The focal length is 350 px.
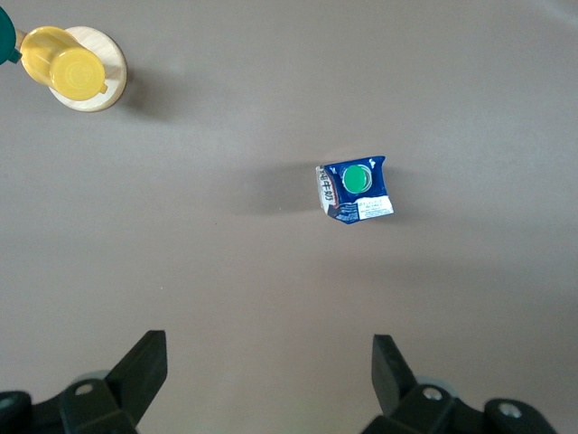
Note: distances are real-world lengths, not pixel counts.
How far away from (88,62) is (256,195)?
11.77 inches

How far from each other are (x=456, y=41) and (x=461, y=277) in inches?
15.50

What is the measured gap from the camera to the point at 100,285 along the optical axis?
24.59 inches

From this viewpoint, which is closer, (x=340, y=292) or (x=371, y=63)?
(x=371, y=63)

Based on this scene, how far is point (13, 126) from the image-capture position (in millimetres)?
585

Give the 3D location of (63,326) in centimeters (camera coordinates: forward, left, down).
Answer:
(63.7, 41.9, 19.4)

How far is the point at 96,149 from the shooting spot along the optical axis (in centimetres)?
58.9

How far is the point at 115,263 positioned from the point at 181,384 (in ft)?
0.844

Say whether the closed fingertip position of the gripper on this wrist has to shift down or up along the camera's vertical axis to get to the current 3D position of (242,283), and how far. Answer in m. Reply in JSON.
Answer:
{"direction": "down", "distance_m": 0.049}

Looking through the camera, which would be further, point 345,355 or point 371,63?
point 345,355

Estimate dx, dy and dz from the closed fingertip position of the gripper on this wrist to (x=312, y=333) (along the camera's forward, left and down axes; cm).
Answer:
(46.9, -4.9, 14.1)

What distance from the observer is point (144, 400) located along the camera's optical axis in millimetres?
127

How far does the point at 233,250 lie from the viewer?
0.613m

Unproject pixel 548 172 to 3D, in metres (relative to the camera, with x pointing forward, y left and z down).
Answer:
(0.586, -0.434, -0.082)

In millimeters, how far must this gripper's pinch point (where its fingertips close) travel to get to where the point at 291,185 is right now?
448

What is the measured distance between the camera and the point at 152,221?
0.607m

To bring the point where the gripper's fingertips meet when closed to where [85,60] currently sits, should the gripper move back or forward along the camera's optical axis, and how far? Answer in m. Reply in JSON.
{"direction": "forward", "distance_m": 0.268}

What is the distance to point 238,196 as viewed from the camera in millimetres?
599

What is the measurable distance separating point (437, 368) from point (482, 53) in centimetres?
54.9

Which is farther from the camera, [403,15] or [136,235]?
[136,235]

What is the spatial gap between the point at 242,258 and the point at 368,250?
22.1cm

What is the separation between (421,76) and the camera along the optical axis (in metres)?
0.566

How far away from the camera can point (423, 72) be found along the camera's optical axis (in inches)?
22.26

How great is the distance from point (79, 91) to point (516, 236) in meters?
0.708

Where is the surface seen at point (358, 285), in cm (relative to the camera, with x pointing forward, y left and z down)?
(61.9, -11.9, 11.4)
